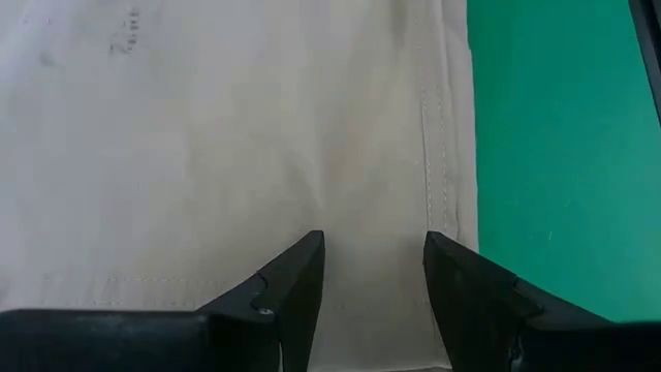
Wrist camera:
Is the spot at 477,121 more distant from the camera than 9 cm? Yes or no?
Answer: Yes.
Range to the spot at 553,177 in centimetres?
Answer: ~17.4 cm.
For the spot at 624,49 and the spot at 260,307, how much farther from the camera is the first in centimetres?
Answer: ~13.3 cm.
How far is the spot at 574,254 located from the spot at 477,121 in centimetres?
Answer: ~8.4 cm.
